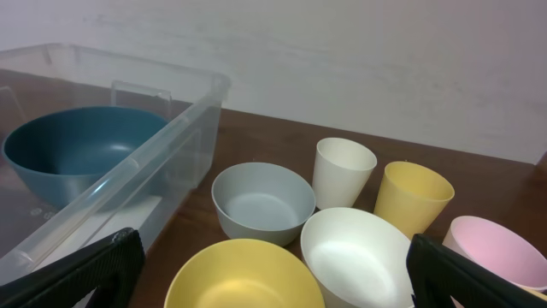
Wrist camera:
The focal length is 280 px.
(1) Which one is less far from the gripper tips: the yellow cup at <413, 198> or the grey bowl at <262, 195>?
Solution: the yellow cup
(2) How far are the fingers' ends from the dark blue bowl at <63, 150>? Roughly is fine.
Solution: approximately 37 centimeters
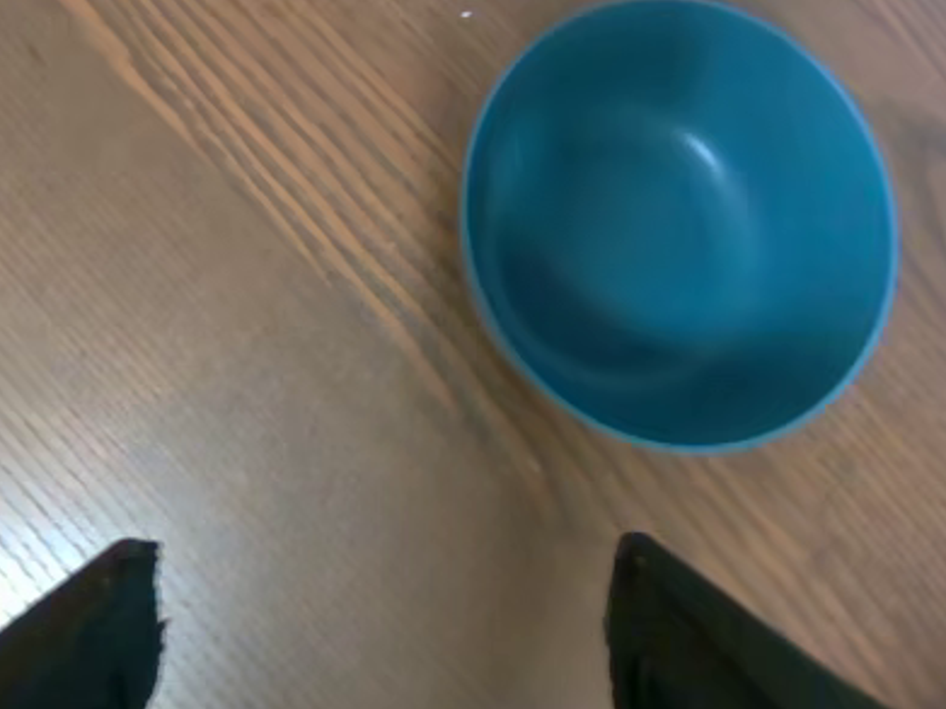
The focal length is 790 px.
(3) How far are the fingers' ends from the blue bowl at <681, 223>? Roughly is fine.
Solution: approximately 30 centimeters
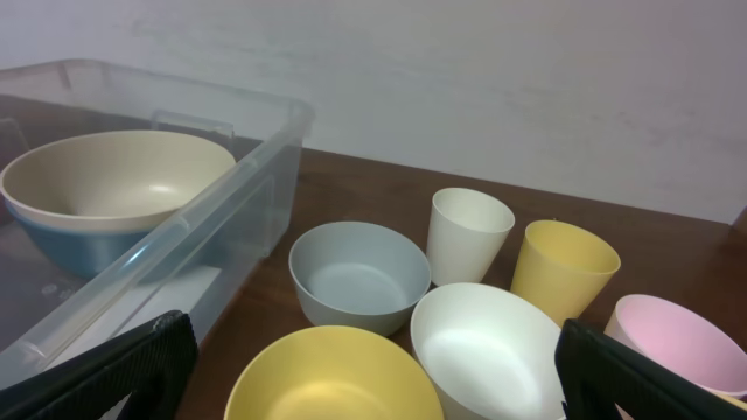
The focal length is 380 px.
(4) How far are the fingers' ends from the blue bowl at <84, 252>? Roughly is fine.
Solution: approximately 27 centimeters
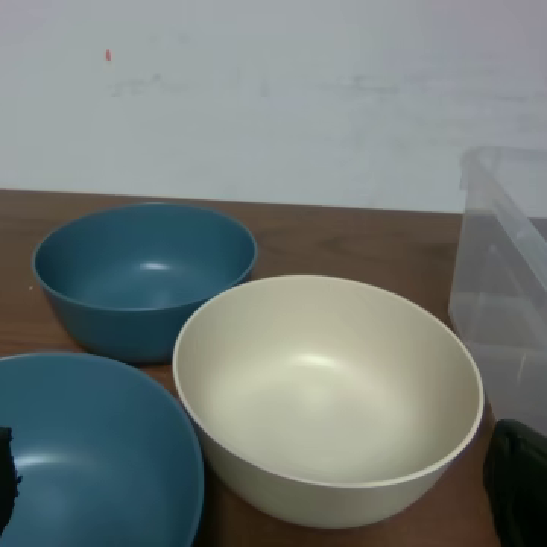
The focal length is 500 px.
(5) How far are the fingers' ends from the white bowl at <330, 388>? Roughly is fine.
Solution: approximately 26 centimeters
